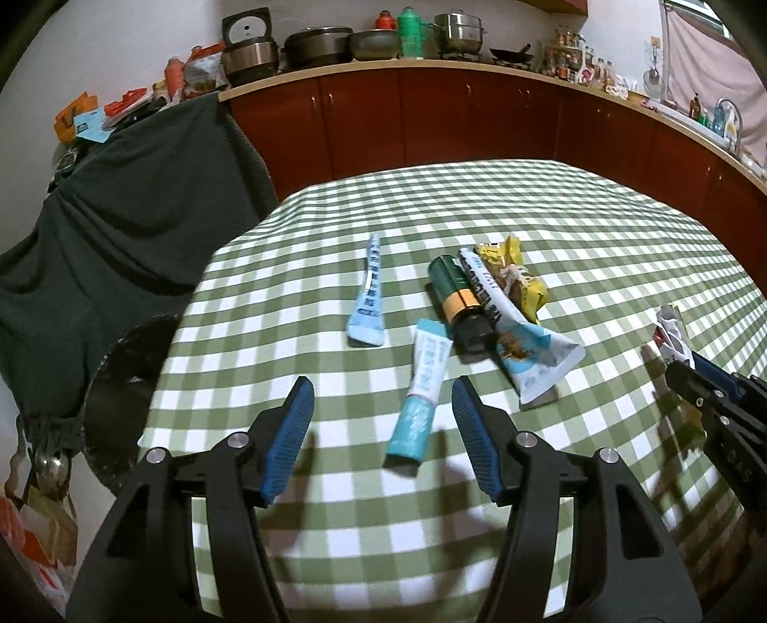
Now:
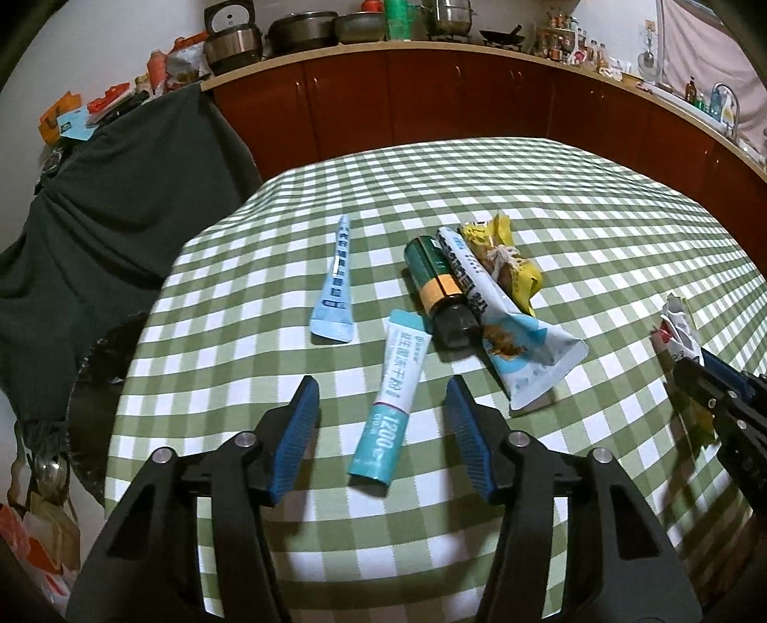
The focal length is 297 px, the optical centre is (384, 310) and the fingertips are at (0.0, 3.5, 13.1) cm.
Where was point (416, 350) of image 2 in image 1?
[440, 352]
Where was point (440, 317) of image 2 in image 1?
[460, 325]
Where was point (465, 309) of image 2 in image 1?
[482, 318]
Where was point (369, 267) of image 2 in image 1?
[396, 281]
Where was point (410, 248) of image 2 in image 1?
[433, 265]
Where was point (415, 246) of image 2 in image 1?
[438, 263]
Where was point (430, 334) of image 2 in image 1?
[452, 340]
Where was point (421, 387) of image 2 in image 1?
[444, 384]
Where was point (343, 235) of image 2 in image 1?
[375, 252]
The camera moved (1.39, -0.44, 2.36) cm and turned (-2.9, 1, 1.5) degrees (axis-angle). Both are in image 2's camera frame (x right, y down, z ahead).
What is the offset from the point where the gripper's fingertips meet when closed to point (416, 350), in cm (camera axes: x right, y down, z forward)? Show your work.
Match in image 1: (440, 352)
Lens distortion: too large to triangulate
Depth by eye ≈ 14.0 cm
Right of the camera = (x - centre x) * depth / focal length = (416 - 384) * 14.0 / 297 = 1.5 cm
Down from the camera = (y - centre y) * depth / focal length = (350 - 310) * 14.0 / 297 = 1.9 cm
From the fingertips = (right, down, depth) - fingertips = (1.5, 1.9, 14.0) - (0.0, 3.5, 13.1) = (1.5, -1.6, 0.9) cm
Is that point where the fingertips would close? maybe
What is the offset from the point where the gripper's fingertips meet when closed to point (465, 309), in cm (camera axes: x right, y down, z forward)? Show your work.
Match in image 1: (482, 318)
Lens distortion: too large to triangulate
Depth by eye ≈ 13.7 cm
Right of the camera = (x - centre x) * depth / focal length = (465 - 384) * 13.7 / 297 = 3.7 cm
Down from the camera = (y - centre y) * depth / focal length = (309 - 310) * 13.7 / 297 = 0.0 cm
From the fingertips = (right, down, depth) - fingertips = (3.7, 0.0, 13.7) - (0.0, 3.5, 13.1) = (3.7, -3.5, 0.6) cm
Is that point where the fingertips would close? no
